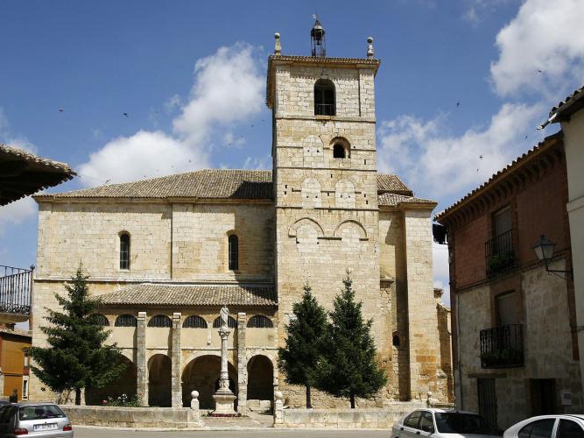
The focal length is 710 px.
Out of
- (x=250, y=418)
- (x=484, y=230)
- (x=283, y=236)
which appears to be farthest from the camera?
(x=283, y=236)

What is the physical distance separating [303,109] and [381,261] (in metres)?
9.65

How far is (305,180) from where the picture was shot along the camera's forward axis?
3944 cm

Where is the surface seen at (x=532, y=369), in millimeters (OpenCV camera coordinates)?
(5589, 3487, 16724)

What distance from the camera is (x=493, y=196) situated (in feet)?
62.2

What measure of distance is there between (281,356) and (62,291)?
527 inches

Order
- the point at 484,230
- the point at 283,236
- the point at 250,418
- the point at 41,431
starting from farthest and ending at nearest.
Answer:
1. the point at 283,236
2. the point at 250,418
3. the point at 484,230
4. the point at 41,431

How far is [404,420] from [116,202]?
95.5ft

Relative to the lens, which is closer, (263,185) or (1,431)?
(1,431)

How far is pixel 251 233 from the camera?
135 ft

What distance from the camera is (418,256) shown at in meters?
40.4

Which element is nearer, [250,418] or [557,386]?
[557,386]

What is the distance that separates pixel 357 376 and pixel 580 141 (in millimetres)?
17060

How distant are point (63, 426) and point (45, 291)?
24.8 meters

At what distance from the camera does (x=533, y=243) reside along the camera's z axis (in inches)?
658

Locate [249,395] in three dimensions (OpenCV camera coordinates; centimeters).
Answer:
(-231, 949, 3836)

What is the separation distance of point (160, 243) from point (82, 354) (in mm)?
11162

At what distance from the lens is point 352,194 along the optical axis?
130 feet

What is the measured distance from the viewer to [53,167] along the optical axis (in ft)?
51.5

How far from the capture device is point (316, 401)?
36856 mm

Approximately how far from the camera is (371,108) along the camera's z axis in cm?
4050

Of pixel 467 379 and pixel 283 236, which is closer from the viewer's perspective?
pixel 467 379

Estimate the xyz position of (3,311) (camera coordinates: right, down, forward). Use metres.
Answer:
(-6.25, 2.00, 15.28)
